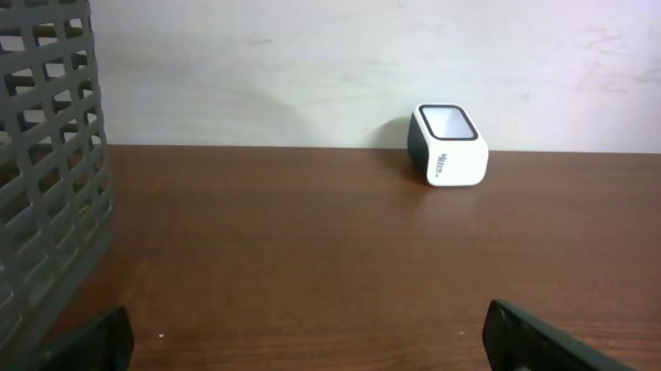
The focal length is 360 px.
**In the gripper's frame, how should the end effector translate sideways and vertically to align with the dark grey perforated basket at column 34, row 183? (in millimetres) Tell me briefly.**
Move 184 millimetres to the left and 24 millimetres down.

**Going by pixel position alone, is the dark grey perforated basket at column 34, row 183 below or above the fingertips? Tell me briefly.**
The dark grey perforated basket at column 34, row 183 appears above the fingertips in the picture.

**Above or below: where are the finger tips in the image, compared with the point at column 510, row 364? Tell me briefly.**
The finger tips appear above the point at column 510, row 364 in the image.

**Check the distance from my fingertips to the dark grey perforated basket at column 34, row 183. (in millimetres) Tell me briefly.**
roughly 235 millimetres

